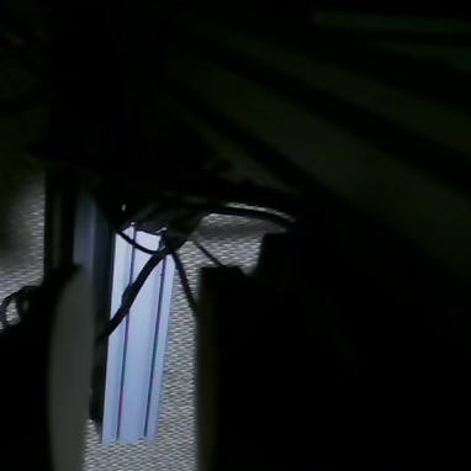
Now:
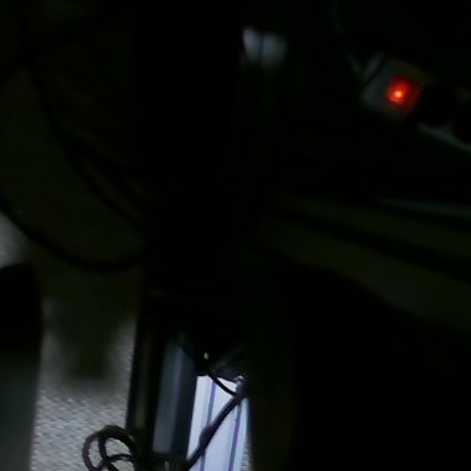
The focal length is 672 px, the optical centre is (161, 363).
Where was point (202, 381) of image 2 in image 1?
[120, 241]
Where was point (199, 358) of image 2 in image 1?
[115, 210]
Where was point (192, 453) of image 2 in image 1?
[116, 312]
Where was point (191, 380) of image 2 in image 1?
[109, 234]
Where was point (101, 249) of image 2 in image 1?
out of view
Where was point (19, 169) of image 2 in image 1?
out of view
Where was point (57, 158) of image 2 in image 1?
out of view
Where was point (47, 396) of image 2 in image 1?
out of view
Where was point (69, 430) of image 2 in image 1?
out of view
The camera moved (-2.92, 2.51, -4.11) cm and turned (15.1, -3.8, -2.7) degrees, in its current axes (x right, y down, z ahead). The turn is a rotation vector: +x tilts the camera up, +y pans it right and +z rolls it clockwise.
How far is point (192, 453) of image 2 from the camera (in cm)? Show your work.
Match in image 1: (116, 312)
Lens distortion: small
Without the rotation = (116, 312) rotated by (-15.1, 3.8, 2.7) degrees = (159, 490)
Parallax in y = 490 - 453 = 37 px
Pixels from centre = 490 - 363 = 127 px
Depth = (focal length · move down - pixels from centre · move ahead) / parallax = (672 · 2.51 - 127 · (-4.11)) / 37 = (1686.72 - (-521.97)) / 37 = 2208.69 / 37 = 59.7 cm
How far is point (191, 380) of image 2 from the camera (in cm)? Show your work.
Match in image 1: (109, 234)
Lens distortion: small
Without the rotation = (109, 234) rotated by (-15.1, 3.8, 2.7) degrees = (156, 412)
Parallax in x = 156 - 191 = -35 px
Pixels from centre = 156 - 161 = -5 px
Depth = (focal length · move right - pixels from centre · move ahead) / parallax = (672 · (-2.92) - (-5) · (-4.11)) / (-35) = (-1962.24 - 20.55) / (-35) = -1982.79 / (-35) = 56.7 cm
